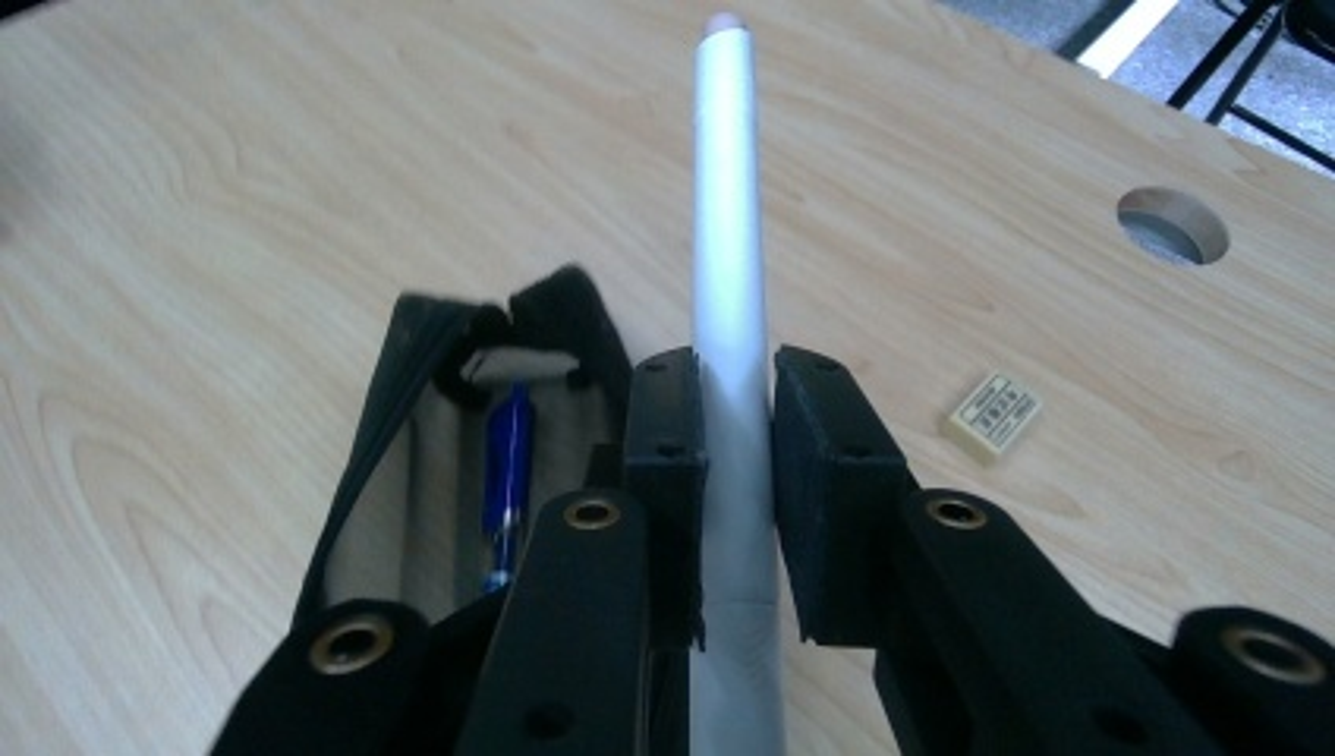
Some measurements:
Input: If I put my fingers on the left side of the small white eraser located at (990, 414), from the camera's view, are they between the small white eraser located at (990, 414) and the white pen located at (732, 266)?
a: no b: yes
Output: b: yes
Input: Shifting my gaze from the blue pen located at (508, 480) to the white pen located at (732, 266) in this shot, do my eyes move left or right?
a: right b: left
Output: a: right
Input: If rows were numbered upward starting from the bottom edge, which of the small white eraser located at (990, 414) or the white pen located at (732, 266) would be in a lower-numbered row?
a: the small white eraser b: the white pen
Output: a: the small white eraser
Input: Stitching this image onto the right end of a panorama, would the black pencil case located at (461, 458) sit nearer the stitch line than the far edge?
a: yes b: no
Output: a: yes
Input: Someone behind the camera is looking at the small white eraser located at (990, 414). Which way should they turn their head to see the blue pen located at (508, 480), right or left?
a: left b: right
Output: a: left
